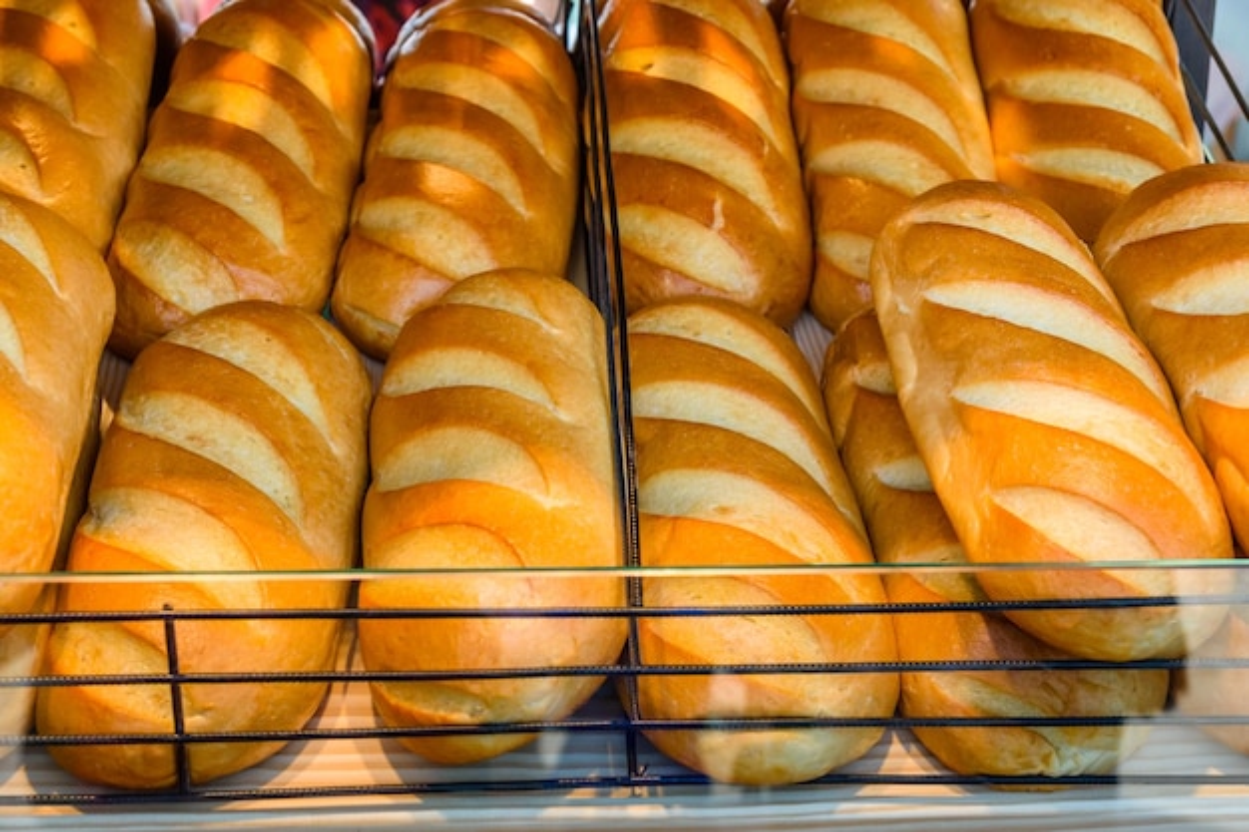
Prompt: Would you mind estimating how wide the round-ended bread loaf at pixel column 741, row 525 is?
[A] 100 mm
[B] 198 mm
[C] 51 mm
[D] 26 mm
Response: A

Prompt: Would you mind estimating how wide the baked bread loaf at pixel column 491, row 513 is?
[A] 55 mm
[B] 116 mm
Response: B

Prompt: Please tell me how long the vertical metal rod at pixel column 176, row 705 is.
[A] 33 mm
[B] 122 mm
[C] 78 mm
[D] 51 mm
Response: C

